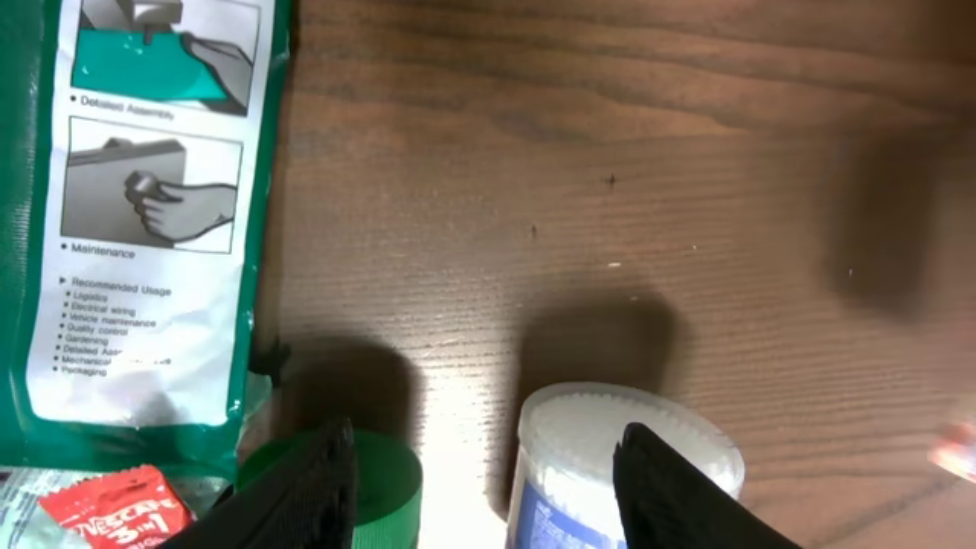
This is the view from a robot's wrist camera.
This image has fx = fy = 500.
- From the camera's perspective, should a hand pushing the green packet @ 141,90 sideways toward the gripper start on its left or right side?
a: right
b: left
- b
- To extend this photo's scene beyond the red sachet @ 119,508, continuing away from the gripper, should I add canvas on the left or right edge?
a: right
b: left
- b
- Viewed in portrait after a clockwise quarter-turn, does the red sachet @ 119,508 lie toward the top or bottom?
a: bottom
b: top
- b
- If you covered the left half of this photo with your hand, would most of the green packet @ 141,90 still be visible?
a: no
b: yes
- a
